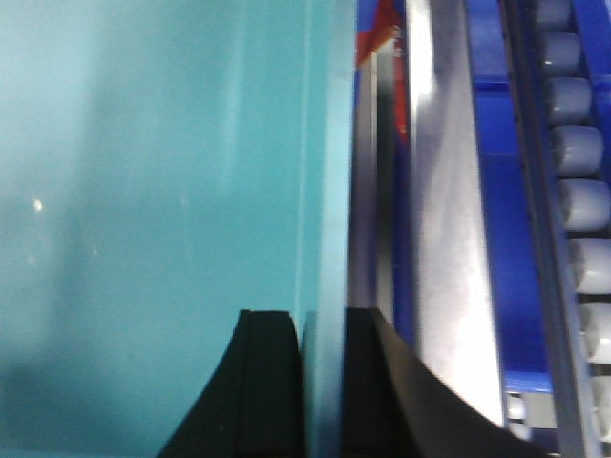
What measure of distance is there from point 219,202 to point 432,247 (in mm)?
108

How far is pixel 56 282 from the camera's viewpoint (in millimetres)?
205

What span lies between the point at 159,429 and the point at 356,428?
0.15 meters

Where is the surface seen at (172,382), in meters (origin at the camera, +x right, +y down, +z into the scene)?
(-0.055, 0.071, 0.199)

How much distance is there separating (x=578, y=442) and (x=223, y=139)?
0.23m

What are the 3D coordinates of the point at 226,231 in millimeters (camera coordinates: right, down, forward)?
(-35, 8, 210)

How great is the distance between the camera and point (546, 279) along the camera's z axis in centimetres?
27.4

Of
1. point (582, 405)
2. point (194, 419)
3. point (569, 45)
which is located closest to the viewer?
point (194, 419)

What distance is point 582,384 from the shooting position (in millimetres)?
245

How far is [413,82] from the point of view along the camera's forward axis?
0.28 meters

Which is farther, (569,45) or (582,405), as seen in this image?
(569,45)

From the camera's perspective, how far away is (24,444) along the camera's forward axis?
0.19 m

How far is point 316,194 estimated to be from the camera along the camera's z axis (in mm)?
191

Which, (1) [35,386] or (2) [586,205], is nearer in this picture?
(1) [35,386]

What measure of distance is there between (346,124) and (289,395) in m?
0.06

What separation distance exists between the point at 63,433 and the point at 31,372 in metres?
0.03

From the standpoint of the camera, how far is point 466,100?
270mm

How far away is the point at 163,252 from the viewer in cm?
20.7

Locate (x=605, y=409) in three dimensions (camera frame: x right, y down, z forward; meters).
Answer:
(0.151, 0.099, 0.240)

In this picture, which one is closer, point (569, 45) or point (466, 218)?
point (466, 218)

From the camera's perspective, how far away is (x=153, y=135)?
0.689 feet

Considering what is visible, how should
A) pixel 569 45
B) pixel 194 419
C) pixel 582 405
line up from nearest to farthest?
pixel 194 419 → pixel 582 405 → pixel 569 45

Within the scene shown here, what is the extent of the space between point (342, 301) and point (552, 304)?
0.22 metres
